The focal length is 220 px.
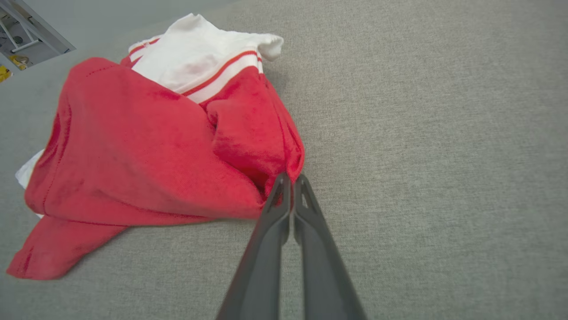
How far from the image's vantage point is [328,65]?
203 mm

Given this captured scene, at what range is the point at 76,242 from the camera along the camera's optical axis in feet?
0.546

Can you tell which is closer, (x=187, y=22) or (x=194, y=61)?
(x=194, y=61)

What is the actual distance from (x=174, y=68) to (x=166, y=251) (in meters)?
0.140

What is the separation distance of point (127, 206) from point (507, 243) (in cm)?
24.9

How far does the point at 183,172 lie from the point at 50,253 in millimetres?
152

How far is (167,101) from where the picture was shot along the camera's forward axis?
146mm

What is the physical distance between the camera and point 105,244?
0.173m

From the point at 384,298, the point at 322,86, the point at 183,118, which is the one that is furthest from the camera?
the point at 322,86

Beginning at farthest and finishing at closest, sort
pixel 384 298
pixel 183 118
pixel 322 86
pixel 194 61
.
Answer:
pixel 322 86 → pixel 194 61 → pixel 183 118 → pixel 384 298

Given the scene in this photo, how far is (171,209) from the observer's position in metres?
0.142

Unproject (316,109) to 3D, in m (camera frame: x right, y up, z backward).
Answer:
(0.028, 0.042, -0.182)

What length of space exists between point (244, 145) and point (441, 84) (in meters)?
0.164

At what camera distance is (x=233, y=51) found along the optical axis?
159 millimetres

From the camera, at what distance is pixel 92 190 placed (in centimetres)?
15.4

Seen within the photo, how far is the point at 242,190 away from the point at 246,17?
25.6 cm

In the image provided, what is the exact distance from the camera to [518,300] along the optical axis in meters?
0.108

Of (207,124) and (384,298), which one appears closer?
(384,298)

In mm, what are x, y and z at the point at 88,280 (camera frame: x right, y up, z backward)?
(-154, -95, -164)

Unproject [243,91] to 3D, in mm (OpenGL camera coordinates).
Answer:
(-27, 45, -145)

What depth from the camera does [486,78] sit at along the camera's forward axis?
6.54 inches

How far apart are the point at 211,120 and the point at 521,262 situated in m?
0.202
